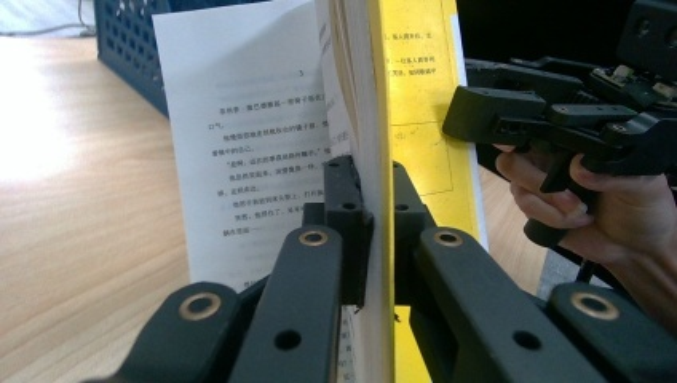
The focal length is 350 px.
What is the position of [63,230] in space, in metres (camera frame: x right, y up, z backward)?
(-0.179, -0.025, -0.223)

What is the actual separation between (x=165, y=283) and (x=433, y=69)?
0.201 meters

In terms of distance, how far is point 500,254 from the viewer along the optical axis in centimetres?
35.7

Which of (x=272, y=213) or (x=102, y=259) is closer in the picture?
(x=272, y=213)

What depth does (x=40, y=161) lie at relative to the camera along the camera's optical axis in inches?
10.30

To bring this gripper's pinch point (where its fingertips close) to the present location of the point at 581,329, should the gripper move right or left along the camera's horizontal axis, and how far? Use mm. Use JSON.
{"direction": "right", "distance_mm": 26}

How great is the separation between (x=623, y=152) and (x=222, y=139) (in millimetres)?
179

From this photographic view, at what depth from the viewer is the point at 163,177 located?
0.954 ft

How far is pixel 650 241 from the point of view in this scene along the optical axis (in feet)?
0.677

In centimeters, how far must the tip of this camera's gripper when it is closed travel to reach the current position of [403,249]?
3.5

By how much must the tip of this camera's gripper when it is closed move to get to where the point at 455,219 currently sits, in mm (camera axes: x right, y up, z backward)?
(48, -6, -56)

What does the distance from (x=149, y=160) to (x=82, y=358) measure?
0.175m

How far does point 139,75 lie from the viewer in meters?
0.369

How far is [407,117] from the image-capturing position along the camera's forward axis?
169 mm

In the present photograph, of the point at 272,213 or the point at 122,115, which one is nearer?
the point at 272,213

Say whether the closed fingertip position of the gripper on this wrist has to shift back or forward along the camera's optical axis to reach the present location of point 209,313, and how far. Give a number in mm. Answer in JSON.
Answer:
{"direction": "back", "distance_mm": 57}

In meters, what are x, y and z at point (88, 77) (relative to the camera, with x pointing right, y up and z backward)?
(-0.273, 0.125, -0.376)

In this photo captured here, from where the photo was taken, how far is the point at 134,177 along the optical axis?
0.280 meters

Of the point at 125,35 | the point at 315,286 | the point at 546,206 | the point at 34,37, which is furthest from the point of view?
the point at 34,37

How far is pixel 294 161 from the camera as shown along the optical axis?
0.549 feet

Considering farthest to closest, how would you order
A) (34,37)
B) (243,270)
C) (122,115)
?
1. (34,37)
2. (122,115)
3. (243,270)

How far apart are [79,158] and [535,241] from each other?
0.354 meters

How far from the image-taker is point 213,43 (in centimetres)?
16.1

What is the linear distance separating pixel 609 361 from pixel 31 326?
23.7 cm

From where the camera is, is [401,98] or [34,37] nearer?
[401,98]

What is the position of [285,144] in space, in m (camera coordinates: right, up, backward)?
(-0.026, 0.023, -0.166)
